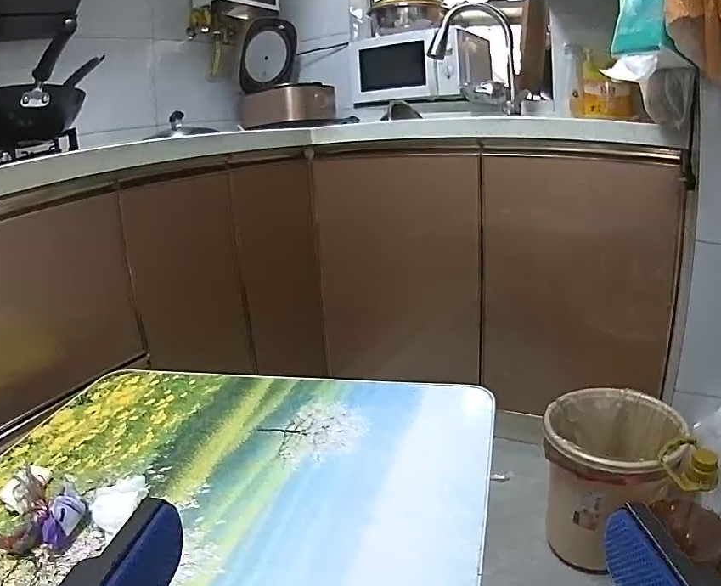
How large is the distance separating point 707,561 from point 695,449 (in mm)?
174

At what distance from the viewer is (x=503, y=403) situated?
126.8 cm

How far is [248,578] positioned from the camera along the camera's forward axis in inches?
13.80

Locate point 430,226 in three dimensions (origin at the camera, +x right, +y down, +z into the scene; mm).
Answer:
(164, -160, 1237)

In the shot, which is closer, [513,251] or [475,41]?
[513,251]

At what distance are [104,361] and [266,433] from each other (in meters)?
0.446

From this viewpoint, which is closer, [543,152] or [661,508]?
[661,508]

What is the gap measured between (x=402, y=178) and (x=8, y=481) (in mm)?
1034

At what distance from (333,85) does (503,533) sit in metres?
1.608

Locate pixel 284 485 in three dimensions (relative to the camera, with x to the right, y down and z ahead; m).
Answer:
(-0.074, 0.180, 0.468)

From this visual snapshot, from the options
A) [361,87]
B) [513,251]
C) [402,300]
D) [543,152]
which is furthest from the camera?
[361,87]

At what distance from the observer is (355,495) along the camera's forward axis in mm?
446

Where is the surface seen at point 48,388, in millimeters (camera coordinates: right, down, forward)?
(-511, 139, 736)

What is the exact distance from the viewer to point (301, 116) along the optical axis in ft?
5.364

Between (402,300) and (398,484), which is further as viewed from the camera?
(402,300)

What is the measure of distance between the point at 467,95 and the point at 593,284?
79.8cm

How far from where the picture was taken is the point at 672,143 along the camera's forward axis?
0.905 meters

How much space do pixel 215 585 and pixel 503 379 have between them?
101.9cm

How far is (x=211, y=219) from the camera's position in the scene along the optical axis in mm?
1056

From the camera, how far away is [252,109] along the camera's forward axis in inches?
66.45

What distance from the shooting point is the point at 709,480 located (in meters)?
0.576

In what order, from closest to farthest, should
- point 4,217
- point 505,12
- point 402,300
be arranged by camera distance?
point 4,217
point 402,300
point 505,12

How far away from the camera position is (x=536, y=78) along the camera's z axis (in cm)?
151.8
